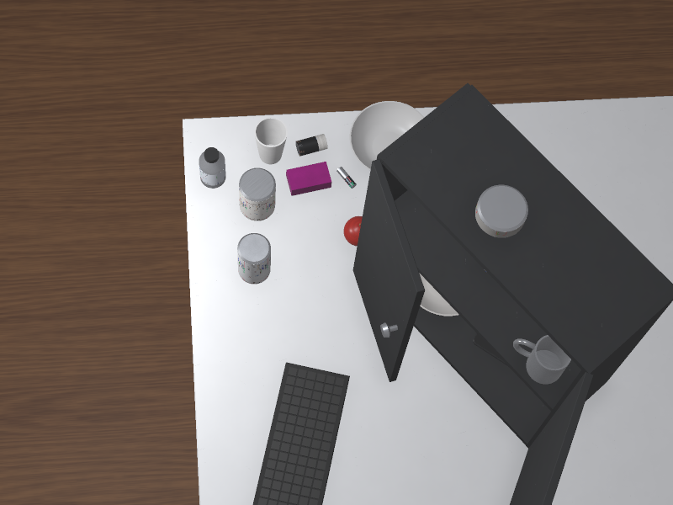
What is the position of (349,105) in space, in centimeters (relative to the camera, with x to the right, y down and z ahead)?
(3.7, -41.1, 404.8)

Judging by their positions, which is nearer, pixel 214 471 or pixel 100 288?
pixel 214 471

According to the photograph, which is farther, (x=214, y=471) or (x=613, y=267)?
(x=214, y=471)

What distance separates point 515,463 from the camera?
2.828 metres

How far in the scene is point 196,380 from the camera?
2.856m

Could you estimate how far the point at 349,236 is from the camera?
2935 mm

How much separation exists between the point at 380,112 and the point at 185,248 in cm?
99.2

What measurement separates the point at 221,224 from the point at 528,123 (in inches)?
27.36

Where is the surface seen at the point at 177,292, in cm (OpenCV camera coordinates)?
(-41.9, 10.6, 382.3)

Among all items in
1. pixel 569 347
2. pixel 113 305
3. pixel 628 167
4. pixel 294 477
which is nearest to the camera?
pixel 569 347

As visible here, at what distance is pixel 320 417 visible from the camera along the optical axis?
2823 mm

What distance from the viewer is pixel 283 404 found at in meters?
2.829

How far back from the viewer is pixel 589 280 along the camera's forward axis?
2.397 m

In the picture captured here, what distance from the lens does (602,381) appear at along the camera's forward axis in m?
2.780

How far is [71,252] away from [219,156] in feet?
3.453

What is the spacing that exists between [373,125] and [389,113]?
4.5 centimetres

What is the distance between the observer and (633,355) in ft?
9.582
